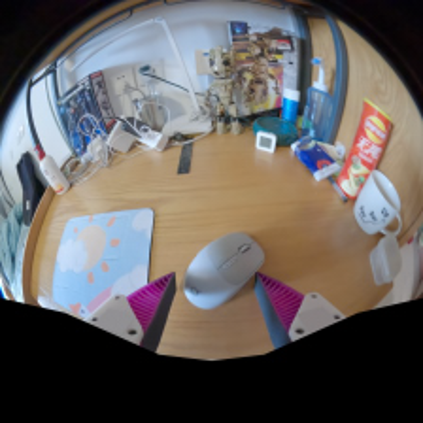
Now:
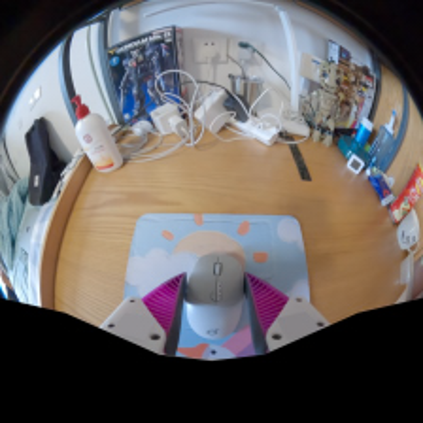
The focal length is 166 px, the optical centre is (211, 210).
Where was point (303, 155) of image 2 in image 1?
[193, 151]
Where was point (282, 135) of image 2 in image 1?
[176, 138]
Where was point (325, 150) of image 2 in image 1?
[230, 138]
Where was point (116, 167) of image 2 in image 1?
[65, 189]
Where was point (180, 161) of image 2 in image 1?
[96, 180]
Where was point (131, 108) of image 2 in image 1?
[78, 143]
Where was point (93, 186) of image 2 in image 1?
[54, 204]
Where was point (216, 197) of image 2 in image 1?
[104, 202]
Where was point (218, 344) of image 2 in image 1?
[84, 305]
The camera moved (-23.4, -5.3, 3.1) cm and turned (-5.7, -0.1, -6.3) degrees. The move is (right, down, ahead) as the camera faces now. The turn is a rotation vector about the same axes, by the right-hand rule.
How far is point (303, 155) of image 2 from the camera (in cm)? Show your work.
Match in image 1: (193, 151)
Lens distortion: too large to triangulate
Depth by eye ~ 32.5 cm
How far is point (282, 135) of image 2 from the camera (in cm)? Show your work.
Match in image 1: (176, 138)
Lens distortion: too large to triangulate
Depth by eye ~ 33.8 cm
